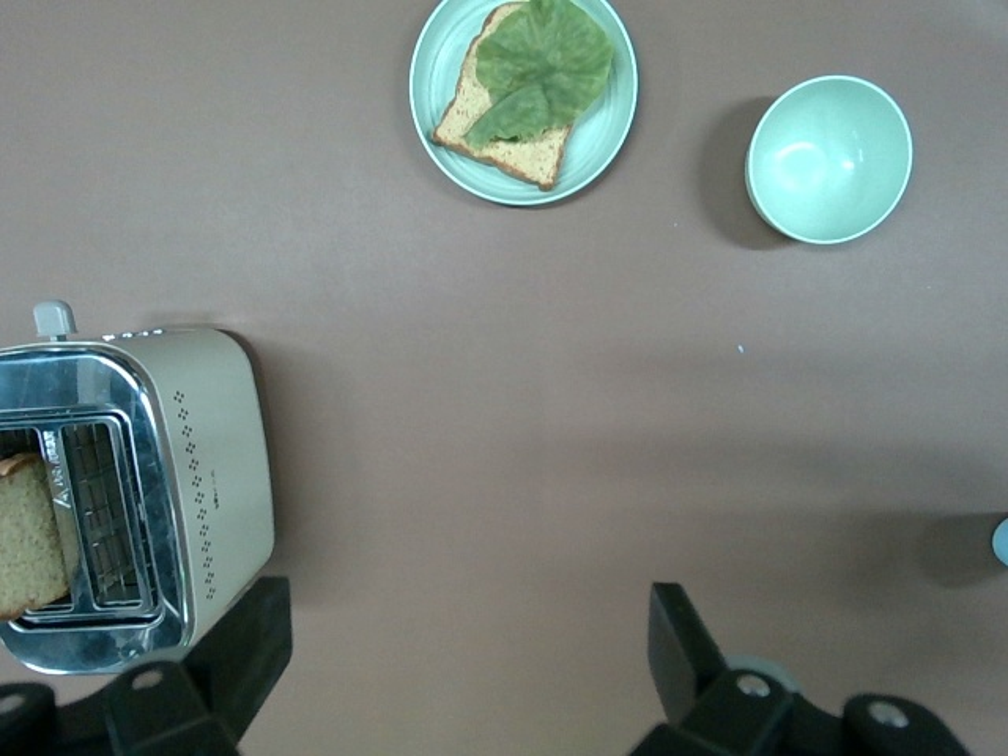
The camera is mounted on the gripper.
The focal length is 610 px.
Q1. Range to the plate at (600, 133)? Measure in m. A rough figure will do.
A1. 0.54 m.

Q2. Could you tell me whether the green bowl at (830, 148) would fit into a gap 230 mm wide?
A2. Yes

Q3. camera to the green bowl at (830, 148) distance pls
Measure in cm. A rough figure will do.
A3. The camera is 54 cm from the green bowl at (830, 148).

